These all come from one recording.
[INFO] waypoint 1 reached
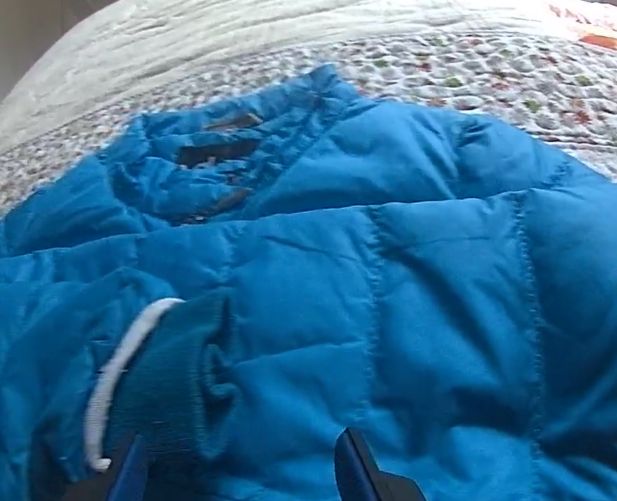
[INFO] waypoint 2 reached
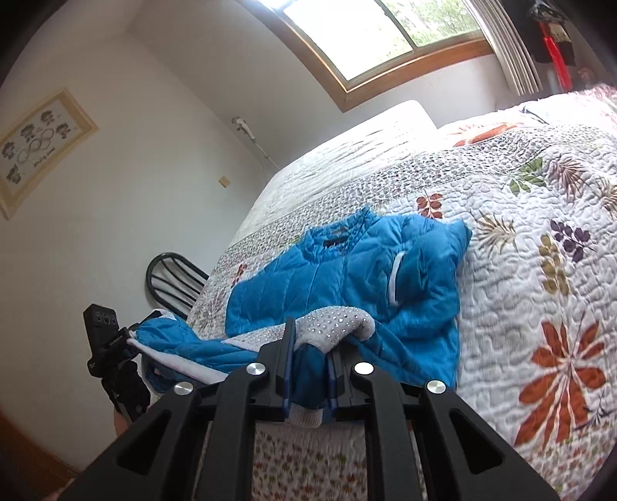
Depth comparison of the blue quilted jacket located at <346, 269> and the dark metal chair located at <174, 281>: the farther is the dark metal chair.
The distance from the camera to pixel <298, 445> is twenty-five centimetres.
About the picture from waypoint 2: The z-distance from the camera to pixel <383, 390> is six centimetres.
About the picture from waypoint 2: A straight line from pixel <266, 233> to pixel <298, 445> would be sixty-eight centimetres long.
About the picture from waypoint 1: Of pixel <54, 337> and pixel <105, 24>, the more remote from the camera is pixel <105, 24>.
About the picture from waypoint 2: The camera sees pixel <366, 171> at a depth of sixty-five centimetres.
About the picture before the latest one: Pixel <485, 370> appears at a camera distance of fourteen centimetres.
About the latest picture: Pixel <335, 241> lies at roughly forty-nine centimetres from the camera.
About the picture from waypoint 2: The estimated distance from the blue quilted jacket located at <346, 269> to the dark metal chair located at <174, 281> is one hundred thirty-one centimetres.
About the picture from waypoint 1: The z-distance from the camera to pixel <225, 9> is fifty-six centimetres.
